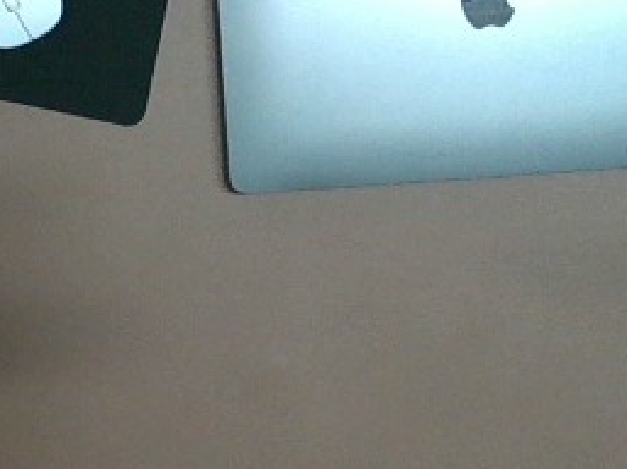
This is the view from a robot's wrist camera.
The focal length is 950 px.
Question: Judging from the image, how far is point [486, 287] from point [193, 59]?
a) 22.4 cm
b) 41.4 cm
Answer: a

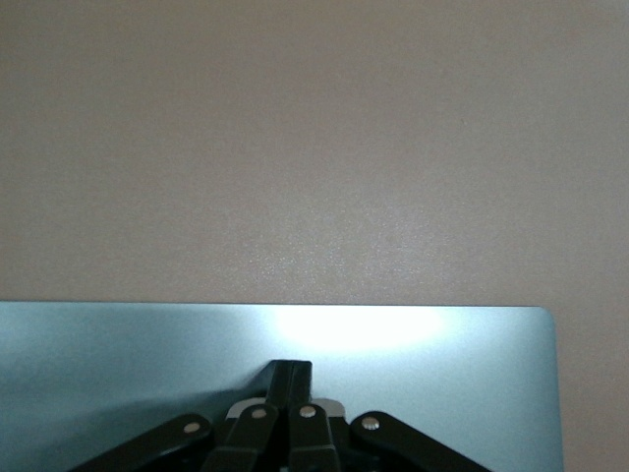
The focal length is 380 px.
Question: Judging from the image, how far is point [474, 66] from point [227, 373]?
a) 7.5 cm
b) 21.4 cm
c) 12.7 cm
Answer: b

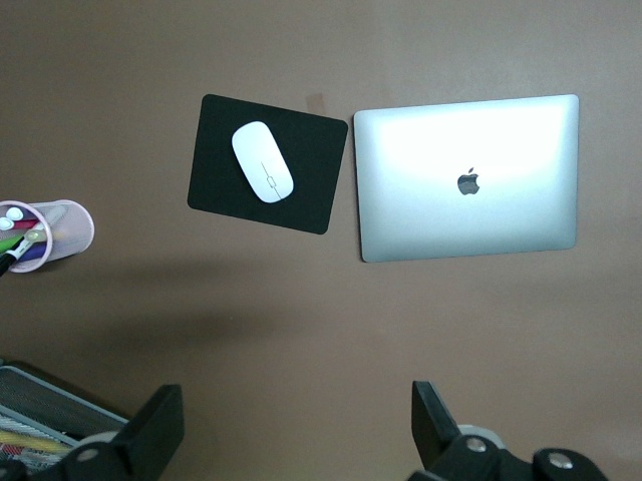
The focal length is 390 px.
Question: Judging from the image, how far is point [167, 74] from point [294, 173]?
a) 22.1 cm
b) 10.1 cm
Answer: a

